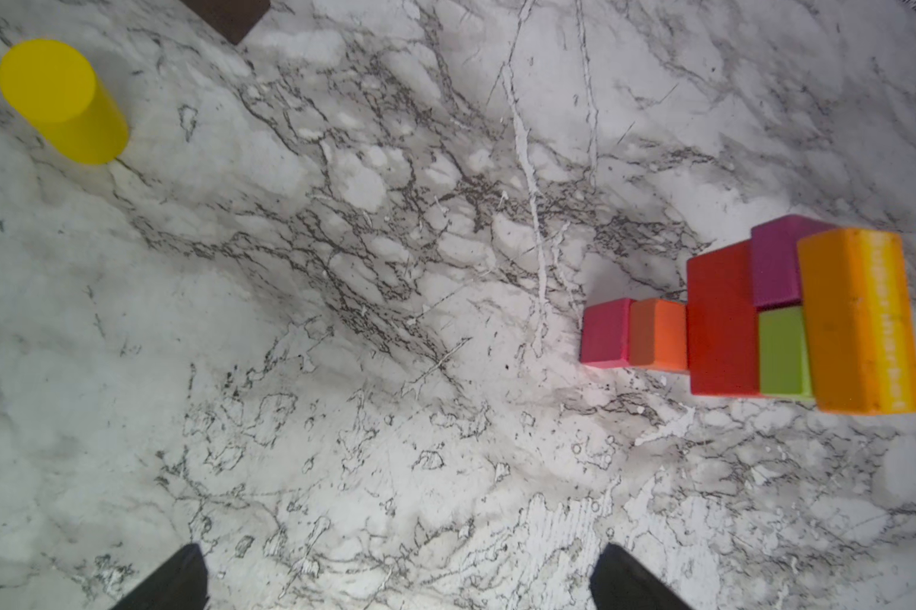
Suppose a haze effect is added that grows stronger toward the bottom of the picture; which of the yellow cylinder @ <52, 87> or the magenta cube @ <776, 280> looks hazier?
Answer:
the magenta cube
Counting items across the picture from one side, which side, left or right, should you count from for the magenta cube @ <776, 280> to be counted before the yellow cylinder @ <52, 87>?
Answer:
right
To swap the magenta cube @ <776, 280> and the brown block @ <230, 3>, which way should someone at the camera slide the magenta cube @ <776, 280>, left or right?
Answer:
left
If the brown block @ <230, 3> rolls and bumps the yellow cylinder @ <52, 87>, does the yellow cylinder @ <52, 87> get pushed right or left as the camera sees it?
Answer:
left
